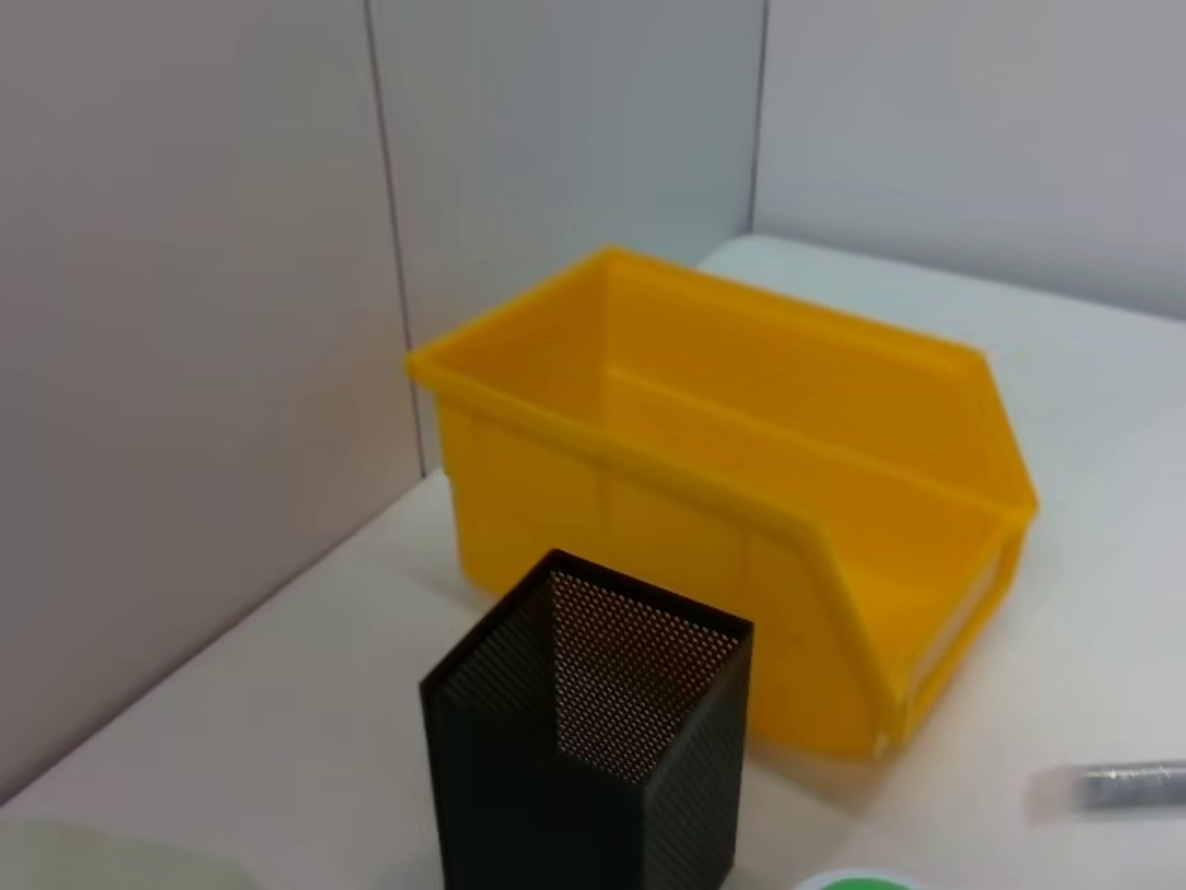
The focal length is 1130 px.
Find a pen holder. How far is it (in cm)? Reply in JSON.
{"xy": [593, 742], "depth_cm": 39.9}
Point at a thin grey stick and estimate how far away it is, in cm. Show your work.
Position in the image: (1112, 787)
Edge pixels: (1103, 764), (1108, 814)
Apparent span = √((1108 − 1103)² + (814 − 764)²) = 50 px
Real span ≈ 1.8 cm
Distance = focal length × real span / apparent span = 1130 × 1.8 / 50 = 40.7 cm
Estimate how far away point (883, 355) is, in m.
0.469
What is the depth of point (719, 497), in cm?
38.1
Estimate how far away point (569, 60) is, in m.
0.603
